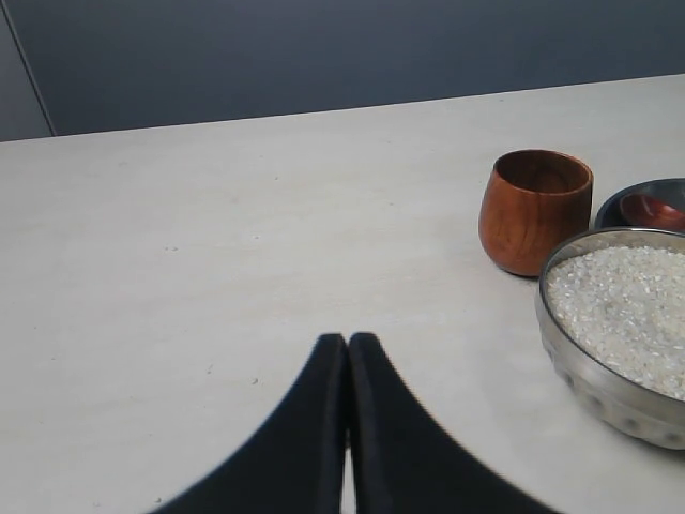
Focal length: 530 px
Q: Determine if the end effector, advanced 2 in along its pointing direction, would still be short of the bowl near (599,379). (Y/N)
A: Y.
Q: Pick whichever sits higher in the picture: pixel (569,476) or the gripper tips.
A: The gripper tips.
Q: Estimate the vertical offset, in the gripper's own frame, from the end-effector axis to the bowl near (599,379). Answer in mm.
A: Down 80 mm.
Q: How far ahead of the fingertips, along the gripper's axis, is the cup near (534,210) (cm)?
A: 23.5 cm.
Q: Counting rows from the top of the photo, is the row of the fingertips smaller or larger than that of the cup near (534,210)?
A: Larger.
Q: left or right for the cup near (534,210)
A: Right.
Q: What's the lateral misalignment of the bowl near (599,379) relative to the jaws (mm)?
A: Right 120 mm.
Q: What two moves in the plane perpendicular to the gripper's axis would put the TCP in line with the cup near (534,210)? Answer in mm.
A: Right 127 mm and down 38 mm.
